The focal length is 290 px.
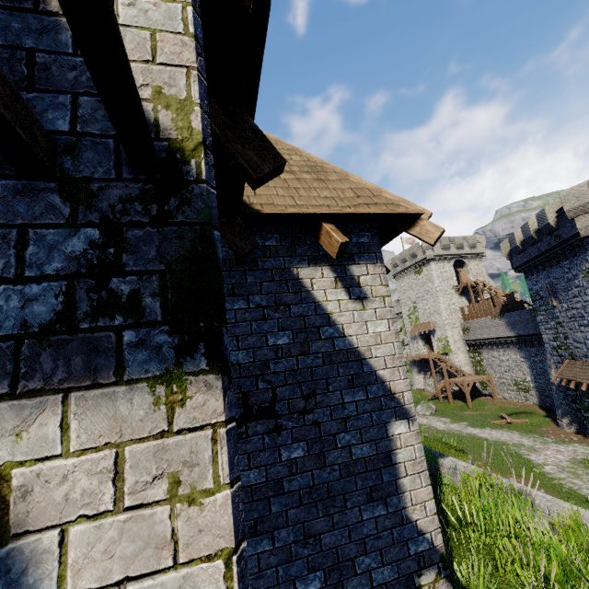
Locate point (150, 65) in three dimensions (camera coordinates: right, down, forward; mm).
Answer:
(-614, -975, 1256)

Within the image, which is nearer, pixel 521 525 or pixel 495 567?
pixel 495 567

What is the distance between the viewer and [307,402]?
4.09 meters

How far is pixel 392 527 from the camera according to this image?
3.98 metres

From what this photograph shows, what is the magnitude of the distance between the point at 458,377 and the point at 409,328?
13.4 metres

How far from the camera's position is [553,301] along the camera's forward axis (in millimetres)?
23656

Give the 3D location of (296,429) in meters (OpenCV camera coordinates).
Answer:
(0.03, 1.82, 3.97)

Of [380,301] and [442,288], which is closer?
[380,301]

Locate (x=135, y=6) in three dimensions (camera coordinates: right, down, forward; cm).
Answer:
(-70, -128, 131)

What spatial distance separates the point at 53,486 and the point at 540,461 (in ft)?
90.1

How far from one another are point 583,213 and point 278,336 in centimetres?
2410

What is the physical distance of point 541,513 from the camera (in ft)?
20.2

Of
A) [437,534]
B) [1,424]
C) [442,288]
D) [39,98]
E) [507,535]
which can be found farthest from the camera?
[442,288]

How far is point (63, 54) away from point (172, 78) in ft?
1.33

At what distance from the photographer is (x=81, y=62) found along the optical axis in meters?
1.18

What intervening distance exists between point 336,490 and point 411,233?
3902mm

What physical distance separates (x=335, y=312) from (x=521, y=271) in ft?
101

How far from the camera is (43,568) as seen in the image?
82 centimetres

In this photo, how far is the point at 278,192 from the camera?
4.55 metres

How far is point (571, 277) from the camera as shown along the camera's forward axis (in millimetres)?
21266

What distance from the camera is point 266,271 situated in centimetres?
438

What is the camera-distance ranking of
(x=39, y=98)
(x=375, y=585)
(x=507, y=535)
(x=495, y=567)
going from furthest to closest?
1. (x=507, y=535)
2. (x=495, y=567)
3. (x=375, y=585)
4. (x=39, y=98)

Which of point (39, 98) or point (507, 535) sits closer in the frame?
point (39, 98)
